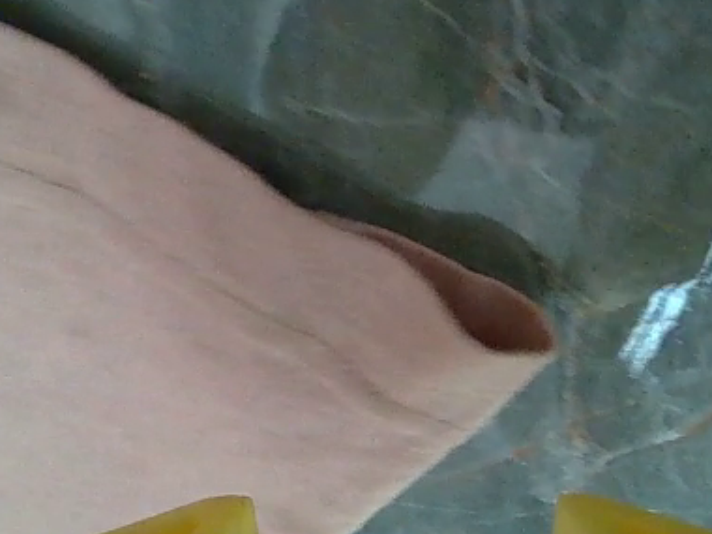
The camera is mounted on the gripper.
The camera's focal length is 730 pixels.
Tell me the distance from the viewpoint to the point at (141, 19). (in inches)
I'd say 3.2 in.
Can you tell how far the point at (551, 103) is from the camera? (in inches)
Approximately 3.0 in.
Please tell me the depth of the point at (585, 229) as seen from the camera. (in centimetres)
About 8.6 cm.
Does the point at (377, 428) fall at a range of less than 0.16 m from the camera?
yes
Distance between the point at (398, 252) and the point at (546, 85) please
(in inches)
roughly 1.1 in
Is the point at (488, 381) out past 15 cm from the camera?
no
